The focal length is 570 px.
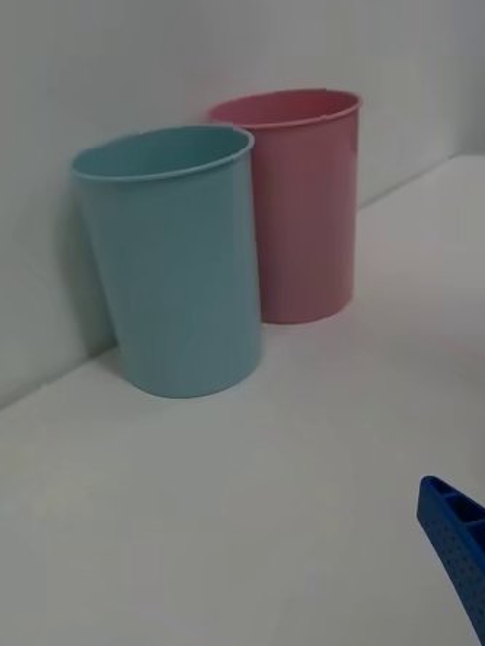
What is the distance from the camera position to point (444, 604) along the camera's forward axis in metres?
0.35

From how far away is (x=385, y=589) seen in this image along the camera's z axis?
363 millimetres

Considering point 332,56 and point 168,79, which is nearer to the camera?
point 168,79

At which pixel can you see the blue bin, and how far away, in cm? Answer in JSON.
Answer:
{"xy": [178, 271], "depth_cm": 48.7}

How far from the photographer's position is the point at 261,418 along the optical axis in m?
0.52

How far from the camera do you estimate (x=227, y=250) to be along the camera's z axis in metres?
0.50

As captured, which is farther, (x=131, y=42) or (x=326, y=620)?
(x=131, y=42)

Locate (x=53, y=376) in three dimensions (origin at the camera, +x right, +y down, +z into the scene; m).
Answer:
(-0.204, 0.057, 0.603)

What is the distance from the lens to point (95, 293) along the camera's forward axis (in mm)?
608

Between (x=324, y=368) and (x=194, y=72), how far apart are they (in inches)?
13.38

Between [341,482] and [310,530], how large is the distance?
0.172 ft

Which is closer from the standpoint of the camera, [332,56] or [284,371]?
[284,371]

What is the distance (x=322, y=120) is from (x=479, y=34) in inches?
24.50

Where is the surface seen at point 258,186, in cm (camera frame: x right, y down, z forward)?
(1.5, -13.5, 57.3)

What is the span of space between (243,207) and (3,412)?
1.039 ft

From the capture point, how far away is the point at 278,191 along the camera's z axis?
1.888ft

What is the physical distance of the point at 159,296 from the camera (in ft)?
1.64

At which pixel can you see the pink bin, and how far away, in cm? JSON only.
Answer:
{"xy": [303, 211], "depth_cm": 58.9}

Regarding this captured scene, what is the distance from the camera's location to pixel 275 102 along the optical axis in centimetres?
67.1
